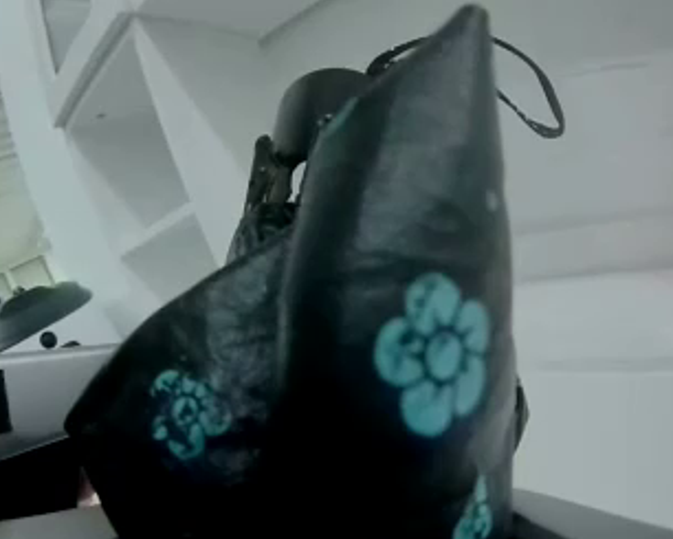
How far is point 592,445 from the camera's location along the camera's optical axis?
0.610ft

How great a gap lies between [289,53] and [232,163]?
0.249 metres

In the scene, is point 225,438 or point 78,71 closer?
point 225,438

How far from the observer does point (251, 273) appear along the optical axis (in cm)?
6.5

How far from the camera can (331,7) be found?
46.9cm

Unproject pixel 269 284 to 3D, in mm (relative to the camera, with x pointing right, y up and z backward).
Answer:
(-13, -3, -64)

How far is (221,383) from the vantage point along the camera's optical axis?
6.1cm

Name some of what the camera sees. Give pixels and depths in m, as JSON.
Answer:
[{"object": "folded umbrella", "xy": [392, 405], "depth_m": 0.049}]

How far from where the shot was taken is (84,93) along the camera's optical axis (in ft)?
1.434

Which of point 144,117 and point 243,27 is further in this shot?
point 144,117

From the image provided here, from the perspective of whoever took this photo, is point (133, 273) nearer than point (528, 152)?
No

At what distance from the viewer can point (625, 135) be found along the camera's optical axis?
342 millimetres

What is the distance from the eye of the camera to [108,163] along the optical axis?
1.822 ft

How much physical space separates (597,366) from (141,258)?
0.701 m

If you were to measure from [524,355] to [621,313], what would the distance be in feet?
0.430

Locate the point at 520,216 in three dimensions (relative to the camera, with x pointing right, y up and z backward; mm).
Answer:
(265, 81, -448)

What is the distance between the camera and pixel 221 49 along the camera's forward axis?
452 millimetres

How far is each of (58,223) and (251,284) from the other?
5.954ft
